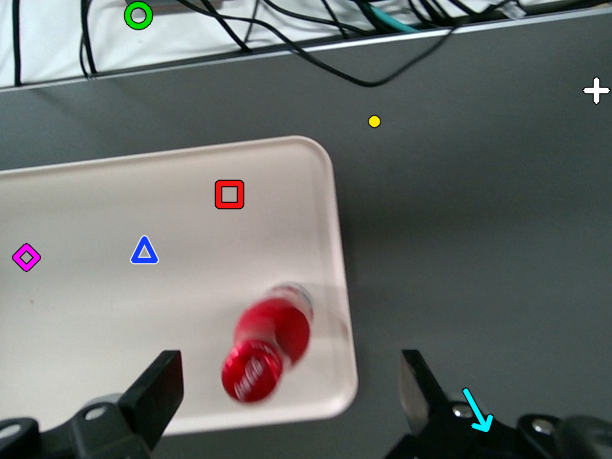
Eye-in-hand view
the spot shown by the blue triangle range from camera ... 360 millimeters
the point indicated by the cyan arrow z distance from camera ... 89 millimeters
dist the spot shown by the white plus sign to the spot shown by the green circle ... 469 millimeters
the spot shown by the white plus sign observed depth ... 364 millimeters
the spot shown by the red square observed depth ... 361 millimeters
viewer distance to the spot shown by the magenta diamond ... 360 millimeters
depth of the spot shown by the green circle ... 374 millimeters
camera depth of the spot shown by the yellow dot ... 364 millimeters
